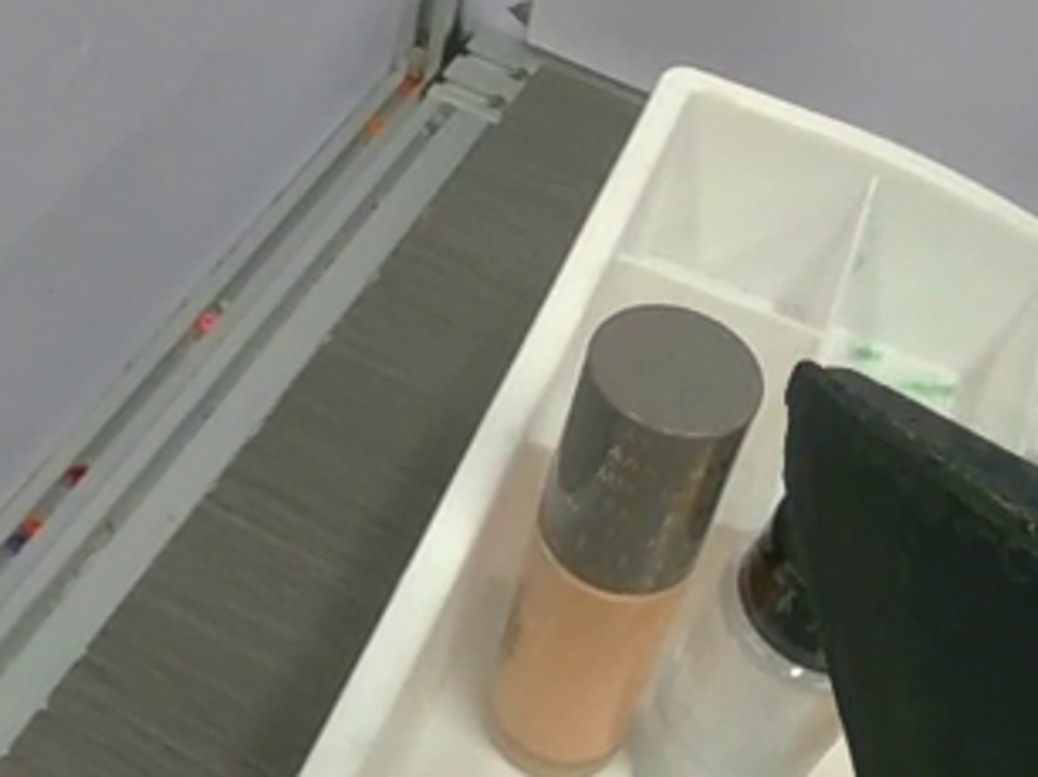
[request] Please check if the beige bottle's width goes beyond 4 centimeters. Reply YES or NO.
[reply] NO
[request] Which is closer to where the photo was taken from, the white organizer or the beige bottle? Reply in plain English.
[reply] It looks like the beige bottle is nearer.
